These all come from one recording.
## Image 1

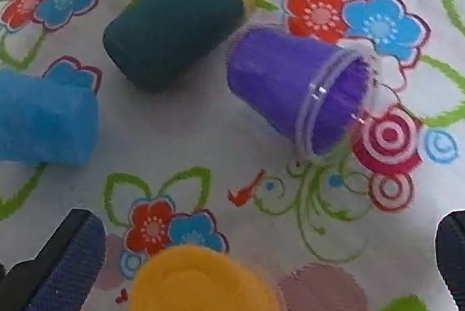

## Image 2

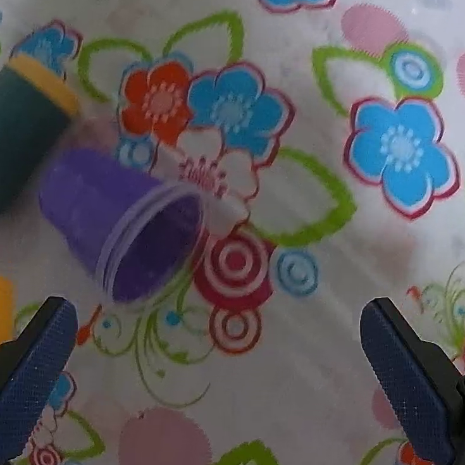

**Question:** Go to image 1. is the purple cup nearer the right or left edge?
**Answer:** right

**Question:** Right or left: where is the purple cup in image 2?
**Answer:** left

